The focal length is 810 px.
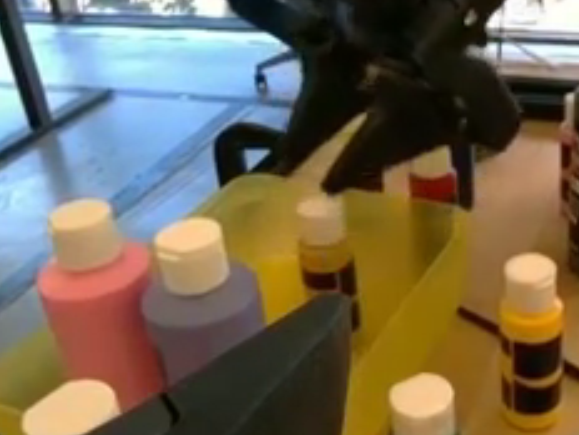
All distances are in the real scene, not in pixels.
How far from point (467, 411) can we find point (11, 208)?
7.927 ft

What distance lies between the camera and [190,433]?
70 mm

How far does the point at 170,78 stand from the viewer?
3528 mm

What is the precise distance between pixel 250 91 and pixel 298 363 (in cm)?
327.6

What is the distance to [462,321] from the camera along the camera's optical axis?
53.6 cm

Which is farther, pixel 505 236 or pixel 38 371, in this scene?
pixel 505 236

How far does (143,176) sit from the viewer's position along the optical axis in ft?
9.070

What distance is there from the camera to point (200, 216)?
0.582m

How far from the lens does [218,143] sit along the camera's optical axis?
78.9 cm

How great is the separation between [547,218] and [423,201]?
0.144 meters

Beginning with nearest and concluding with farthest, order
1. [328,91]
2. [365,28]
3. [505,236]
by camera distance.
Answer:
[365,28]
[328,91]
[505,236]

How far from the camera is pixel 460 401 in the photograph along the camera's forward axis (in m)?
0.471

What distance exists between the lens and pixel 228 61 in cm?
364.3

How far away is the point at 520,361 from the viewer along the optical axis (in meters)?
0.420

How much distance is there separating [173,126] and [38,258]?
875 mm

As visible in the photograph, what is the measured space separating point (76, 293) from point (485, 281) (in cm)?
30.3

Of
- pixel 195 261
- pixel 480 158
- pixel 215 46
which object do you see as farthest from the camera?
pixel 215 46

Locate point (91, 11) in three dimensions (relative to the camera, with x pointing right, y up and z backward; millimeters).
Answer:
(-920, 988, -4086)

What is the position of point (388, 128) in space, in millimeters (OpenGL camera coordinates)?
(57, 51, -462)

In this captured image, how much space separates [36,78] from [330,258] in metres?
2.835

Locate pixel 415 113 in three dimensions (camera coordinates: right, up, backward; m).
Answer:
(0.073, 0.059, -0.457)

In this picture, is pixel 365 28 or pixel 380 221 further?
pixel 380 221

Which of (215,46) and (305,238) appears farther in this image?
(215,46)
